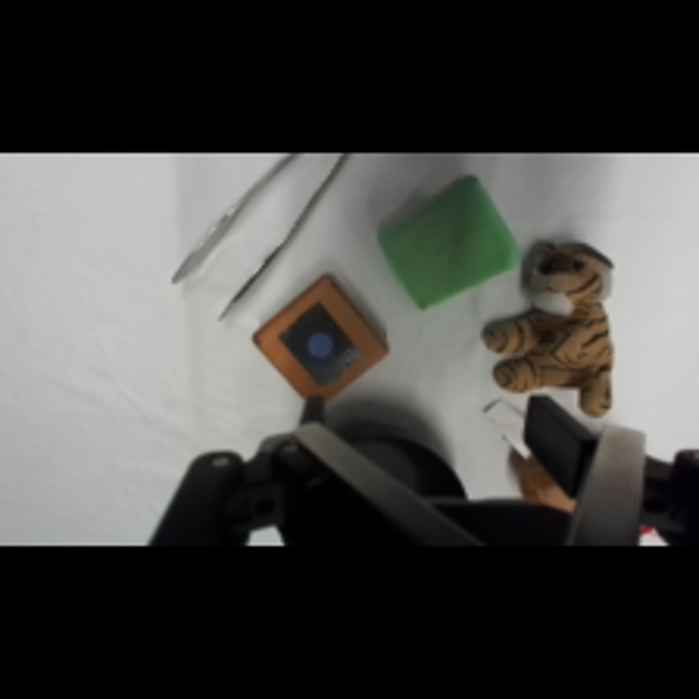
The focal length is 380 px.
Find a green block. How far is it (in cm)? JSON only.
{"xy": [460, 241], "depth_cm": 29.8}
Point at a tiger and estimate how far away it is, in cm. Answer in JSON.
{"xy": [563, 341], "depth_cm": 31.9}
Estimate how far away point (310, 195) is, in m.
0.334
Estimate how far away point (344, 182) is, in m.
0.331
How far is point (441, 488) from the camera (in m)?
0.367
